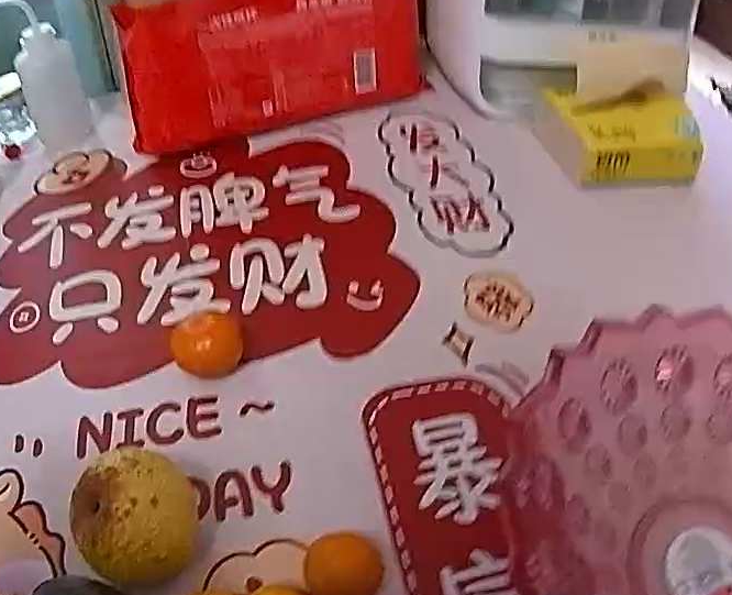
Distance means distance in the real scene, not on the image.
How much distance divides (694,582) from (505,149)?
0.422 metres

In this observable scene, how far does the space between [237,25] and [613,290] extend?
37.7 centimetres

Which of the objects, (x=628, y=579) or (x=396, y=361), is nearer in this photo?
(x=628, y=579)

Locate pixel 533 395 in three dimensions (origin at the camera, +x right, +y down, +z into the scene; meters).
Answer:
(0.085, 0.047, 0.329)

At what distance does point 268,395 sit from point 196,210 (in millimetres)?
208

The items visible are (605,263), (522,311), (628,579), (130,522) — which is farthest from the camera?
(605,263)

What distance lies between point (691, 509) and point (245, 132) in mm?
493

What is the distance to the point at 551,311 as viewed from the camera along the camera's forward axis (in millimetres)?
469

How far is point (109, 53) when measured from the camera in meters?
0.717

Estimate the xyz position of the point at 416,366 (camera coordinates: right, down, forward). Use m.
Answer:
(0.032, 0.044, 0.430)

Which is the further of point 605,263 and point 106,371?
point 605,263

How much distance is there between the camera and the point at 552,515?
0.311 metres

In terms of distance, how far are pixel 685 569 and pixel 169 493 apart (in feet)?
0.934

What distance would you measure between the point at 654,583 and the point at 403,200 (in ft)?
1.162

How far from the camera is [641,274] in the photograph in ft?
1.647

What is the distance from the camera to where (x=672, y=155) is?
1.863 ft

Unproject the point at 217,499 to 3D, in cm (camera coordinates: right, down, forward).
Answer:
(-8.4, 11.3, 35.9)

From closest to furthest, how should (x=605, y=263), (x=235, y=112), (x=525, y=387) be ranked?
(x=525, y=387) < (x=605, y=263) < (x=235, y=112)

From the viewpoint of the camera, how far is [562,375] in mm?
344

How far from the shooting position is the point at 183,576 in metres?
0.324

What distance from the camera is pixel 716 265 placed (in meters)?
0.516

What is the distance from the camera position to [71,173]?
23.57 inches
